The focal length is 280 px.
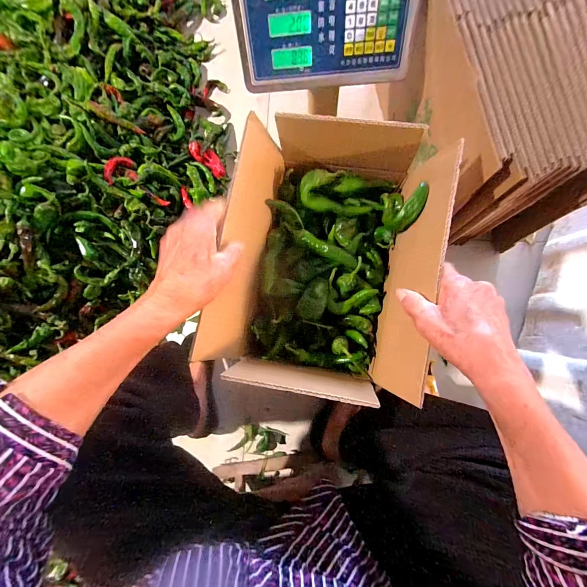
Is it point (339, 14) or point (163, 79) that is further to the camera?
point (163, 79)

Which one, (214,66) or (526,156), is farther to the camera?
(214,66)

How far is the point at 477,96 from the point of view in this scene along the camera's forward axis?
11.88 inches

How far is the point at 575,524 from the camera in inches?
7.47

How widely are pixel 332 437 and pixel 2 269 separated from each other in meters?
0.728

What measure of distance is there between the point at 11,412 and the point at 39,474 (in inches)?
1.96

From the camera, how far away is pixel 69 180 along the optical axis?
555 millimetres

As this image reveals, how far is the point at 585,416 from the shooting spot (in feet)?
1.352

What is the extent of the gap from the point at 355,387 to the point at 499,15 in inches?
17.95

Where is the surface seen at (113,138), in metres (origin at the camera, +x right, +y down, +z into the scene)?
(-0.399, -0.343, 0.616)

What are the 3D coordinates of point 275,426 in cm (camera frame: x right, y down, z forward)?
(-4.3, 31.2, 65.1)

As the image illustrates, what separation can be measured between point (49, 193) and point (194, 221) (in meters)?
0.486

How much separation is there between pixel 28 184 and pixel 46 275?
173 millimetres

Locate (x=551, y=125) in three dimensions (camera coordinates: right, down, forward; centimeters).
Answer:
(27.1, -17.7, 29.1)

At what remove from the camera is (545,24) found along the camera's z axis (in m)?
0.298

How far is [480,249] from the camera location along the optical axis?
64.2cm

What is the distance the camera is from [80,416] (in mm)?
217

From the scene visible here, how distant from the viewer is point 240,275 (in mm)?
351

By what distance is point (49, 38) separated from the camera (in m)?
0.585

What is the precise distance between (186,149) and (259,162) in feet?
1.465

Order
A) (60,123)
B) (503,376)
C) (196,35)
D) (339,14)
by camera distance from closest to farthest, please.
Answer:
1. (503,376)
2. (339,14)
3. (60,123)
4. (196,35)

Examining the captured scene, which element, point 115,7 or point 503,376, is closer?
point 503,376

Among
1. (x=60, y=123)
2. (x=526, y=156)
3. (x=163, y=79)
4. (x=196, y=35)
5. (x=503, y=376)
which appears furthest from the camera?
(x=196, y=35)
